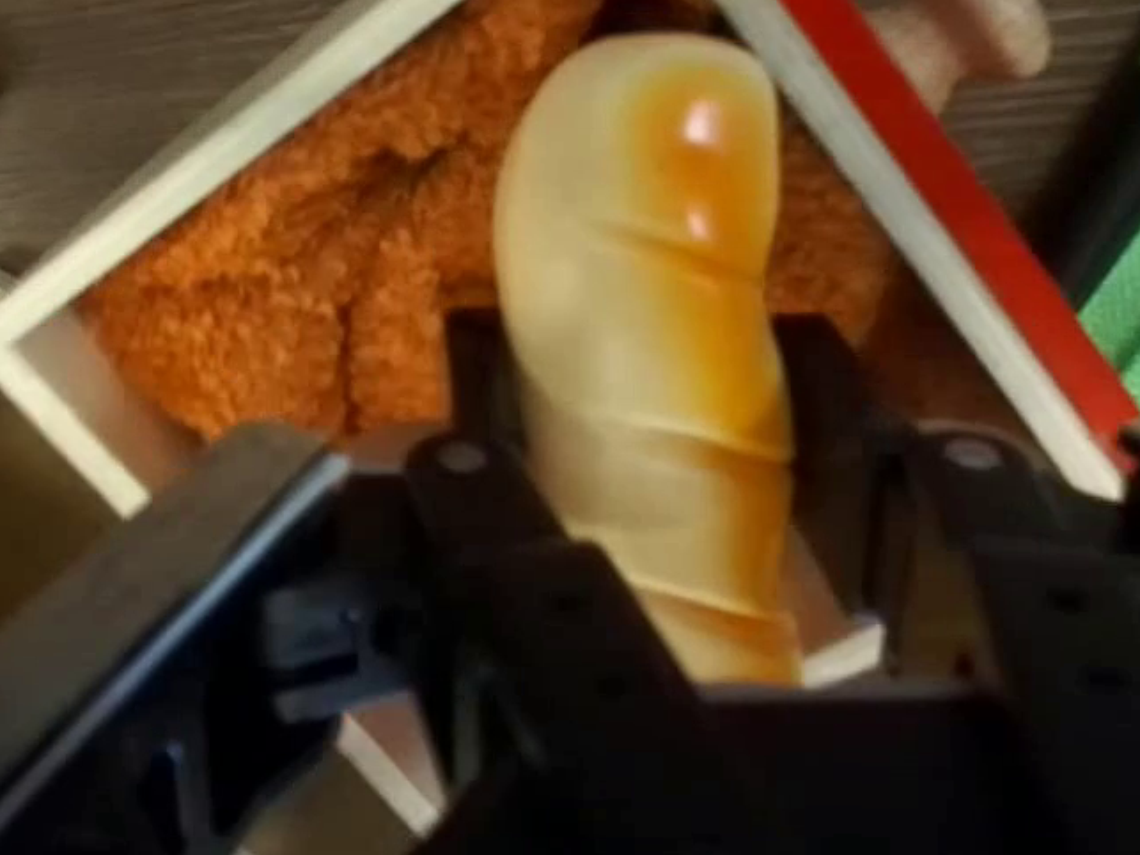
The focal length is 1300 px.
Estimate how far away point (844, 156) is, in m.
0.167
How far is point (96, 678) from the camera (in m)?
0.094
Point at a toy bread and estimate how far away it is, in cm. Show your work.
Location: (640, 203)
Edges: (517, 370), (779, 355)
Apparent size = √((779 − 517)² + (370 − 355)²) = 262 px
Physical size ≈ 2.9 cm
Distance = focal length × physical size ÷ apparent size = 1300 × 2.9 ÷ 262 = 14.4 cm
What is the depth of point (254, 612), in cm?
10.8
